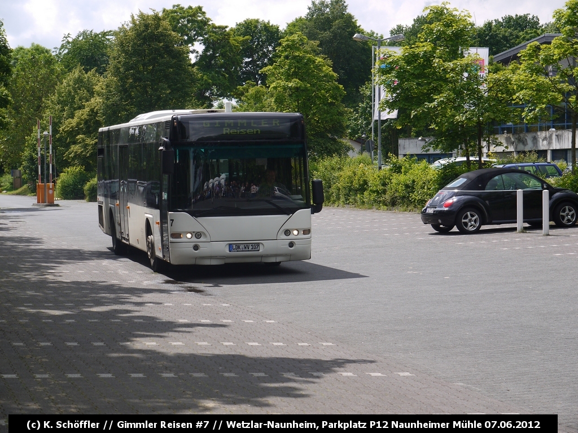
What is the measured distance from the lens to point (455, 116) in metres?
28.8

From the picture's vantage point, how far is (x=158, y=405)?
19.2 feet

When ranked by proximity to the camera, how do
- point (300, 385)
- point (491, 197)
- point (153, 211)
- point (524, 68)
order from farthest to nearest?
point (524, 68) > point (491, 197) > point (153, 211) > point (300, 385)

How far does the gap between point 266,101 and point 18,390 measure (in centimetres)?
5325

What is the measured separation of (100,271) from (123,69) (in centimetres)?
5273

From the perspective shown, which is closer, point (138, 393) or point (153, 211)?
point (138, 393)

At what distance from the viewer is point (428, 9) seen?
30406 millimetres

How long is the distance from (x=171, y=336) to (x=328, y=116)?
45.3m

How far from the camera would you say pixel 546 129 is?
55.6m

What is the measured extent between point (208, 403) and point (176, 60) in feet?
207

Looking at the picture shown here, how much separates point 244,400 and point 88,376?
1533mm

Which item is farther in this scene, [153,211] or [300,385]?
[153,211]

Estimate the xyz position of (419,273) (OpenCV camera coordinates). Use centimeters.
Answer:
(220, 97, 1421)

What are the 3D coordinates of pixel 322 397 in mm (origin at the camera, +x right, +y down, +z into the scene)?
(240, 1317, 6102)

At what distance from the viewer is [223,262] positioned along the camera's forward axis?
14.4 meters

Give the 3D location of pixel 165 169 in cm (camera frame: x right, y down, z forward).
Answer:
(-203, -77, 1385)

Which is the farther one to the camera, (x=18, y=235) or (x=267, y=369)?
(x=18, y=235)

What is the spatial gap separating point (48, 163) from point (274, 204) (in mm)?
66797

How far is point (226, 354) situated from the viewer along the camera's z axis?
7836 mm

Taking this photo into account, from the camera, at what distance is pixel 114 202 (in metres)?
19.5

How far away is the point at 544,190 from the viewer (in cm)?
2116

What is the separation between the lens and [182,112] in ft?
50.7

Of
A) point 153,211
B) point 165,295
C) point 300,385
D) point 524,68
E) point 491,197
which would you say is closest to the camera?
point 300,385
